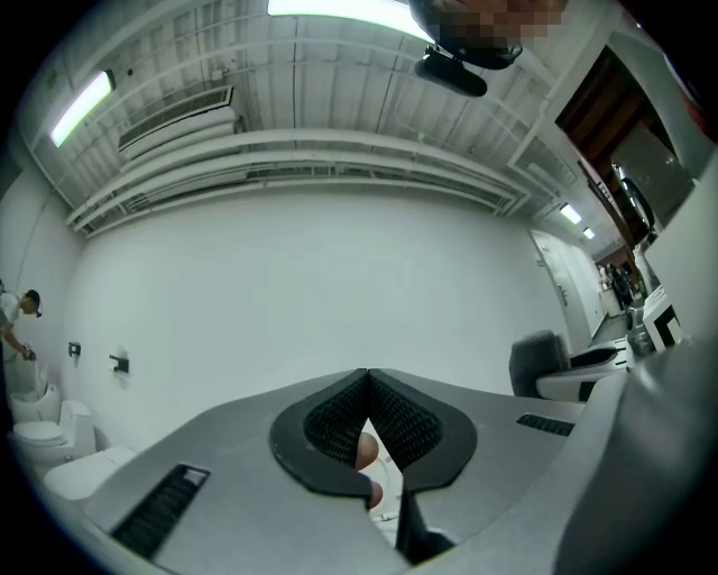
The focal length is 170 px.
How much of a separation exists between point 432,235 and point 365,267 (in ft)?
2.40

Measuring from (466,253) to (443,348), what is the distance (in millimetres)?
920

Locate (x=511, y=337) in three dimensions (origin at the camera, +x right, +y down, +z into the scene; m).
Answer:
(1.238, 0.423, 1.103)

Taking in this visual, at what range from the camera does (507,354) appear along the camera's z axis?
3.389ft

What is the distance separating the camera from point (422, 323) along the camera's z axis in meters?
1.02

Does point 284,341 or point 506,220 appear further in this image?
point 506,220

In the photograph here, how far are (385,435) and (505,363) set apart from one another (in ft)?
4.93

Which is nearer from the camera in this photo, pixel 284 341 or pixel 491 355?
pixel 284 341

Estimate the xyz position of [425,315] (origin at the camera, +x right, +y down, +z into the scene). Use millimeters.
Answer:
(417, 185, 1055)

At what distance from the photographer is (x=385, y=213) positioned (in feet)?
4.54

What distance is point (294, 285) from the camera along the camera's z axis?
97.9 cm

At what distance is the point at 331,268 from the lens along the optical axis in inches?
42.18

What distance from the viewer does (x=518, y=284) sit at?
4.563 feet

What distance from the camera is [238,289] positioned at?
2.945 feet

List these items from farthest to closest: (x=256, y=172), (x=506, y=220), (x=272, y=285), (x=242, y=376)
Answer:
(x=506, y=220), (x=256, y=172), (x=272, y=285), (x=242, y=376)

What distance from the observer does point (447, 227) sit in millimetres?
1480

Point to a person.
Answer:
[12,320]

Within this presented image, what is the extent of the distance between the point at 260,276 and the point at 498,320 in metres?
1.79
